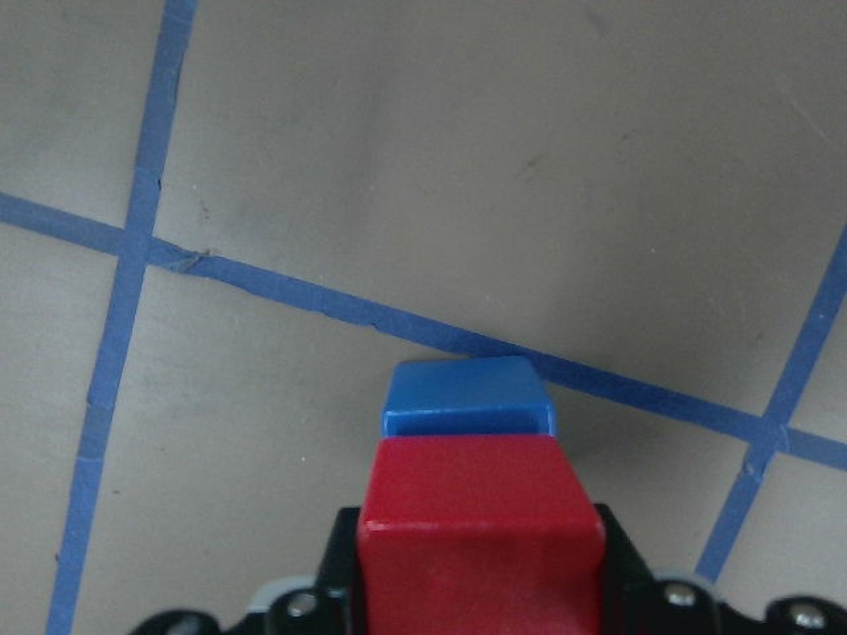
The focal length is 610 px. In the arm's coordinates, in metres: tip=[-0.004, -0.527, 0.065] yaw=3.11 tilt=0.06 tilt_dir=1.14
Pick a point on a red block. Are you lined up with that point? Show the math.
Red block: pixel (483, 539)
Where the gripper would land: (472, 543)
Gap right in the picture ~ 0.000 m
Gap up in the picture ~ 0.018 m
Picture right, in the arm's axes = (cos(yaw), sin(yaw)) = (cos(3.11), sin(3.11)) = (-1.000, 0.032)
Picture up, in the arm's axes = (-sin(yaw), cos(yaw)) = (-0.032, -1.000)
Move = gap right * picture right + gap up * picture up = 0.000 * (-1.000, 0.032) + 0.018 * (-0.032, -1.000) = (-0.001, -0.018) m
Target = tip + move = (-0.004, -0.527) + (-0.001, -0.018) = (-0.005, -0.545) m
Length of the move = sqrt((-0.001)**2 + (-0.018)**2) = 0.018 m
Lined up (within 0.02 m)? 0.018 < 0.02, so yes
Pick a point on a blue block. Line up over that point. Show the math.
Blue block: pixel (486, 396)
Where the gripper would land: (472, 543)
Gap right in the picture ~ 0.006 m
Gap up in the picture ~ 0.032 m
Picture right, in the arm's axes = (cos(yaw), sin(yaw)) = (cos(3.11), sin(3.11)) = (-1.000, 0.032)
Picture up, in the arm's axes = (-sin(yaw), cos(yaw)) = (-0.032, -1.000)
Move = gap right * picture right + gap up * picture up = 0.006 * (-1.000, 0.032) + 0.032 * (-0.032, -1.000) = (-0.007, -0.032) m
Target = tip + move = (-0.004, -0.527) + (-0.007, -0.032) = (-0.011, -0.559) m
Length of the move = sqrt((-0.007)**2 + (-0.032)**2) = 0.033 m
Already lined up (within 0.02 m)? 0.033 >= 0.02, so no
